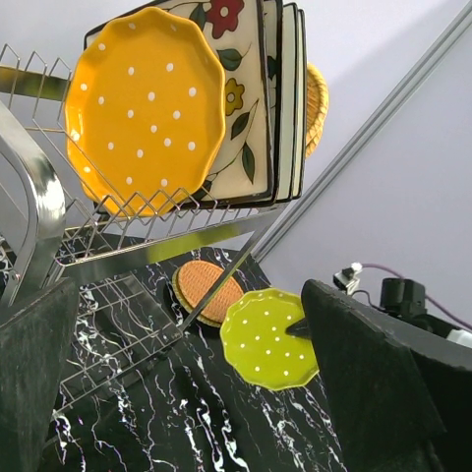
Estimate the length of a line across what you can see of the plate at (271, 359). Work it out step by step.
Physical span ~ 18.6 cm
Edge pixels: (253, 291), (278, 390)
Span in pixels = sqrt((278 - 253)**2 + (390 - 291)**2) = 102 px
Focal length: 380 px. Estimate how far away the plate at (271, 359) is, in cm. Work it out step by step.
Distance = focal length * physical span / span in pixels = 380 * 18.6 / 102 = 69.3 cm
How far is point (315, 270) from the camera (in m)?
1.05
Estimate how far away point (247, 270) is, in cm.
110.3
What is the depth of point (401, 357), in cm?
7.9
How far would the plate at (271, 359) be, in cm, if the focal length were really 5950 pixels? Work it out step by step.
Distance = focal length * physical span / span in pixels = 5950 * 18.6 / 102 = 1085.0 cm
